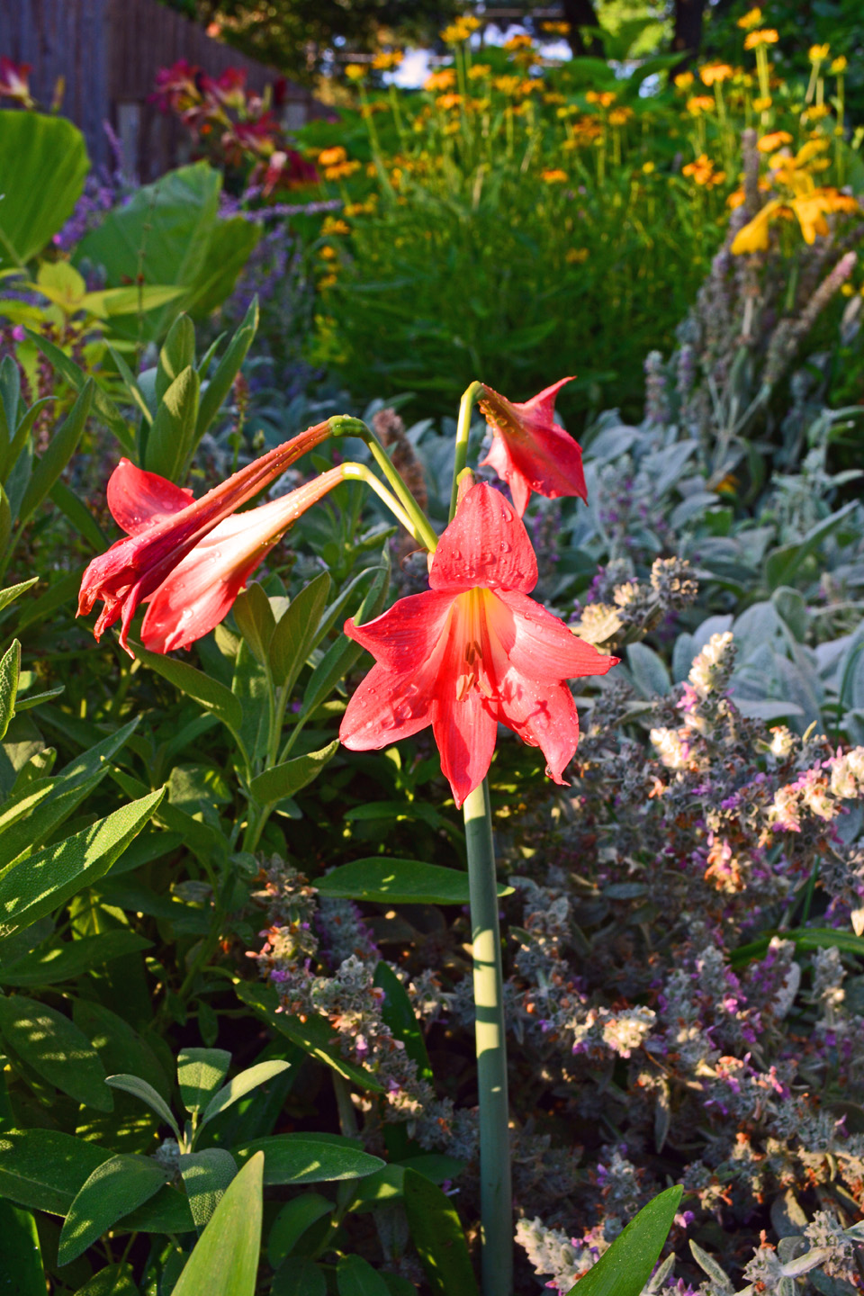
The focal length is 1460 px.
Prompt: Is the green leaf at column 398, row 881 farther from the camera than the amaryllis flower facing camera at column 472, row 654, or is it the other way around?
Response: The green leaf.

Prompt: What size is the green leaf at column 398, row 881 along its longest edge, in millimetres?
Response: About 91 mm.

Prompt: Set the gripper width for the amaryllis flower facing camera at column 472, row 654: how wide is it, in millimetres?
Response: About 123 mm.

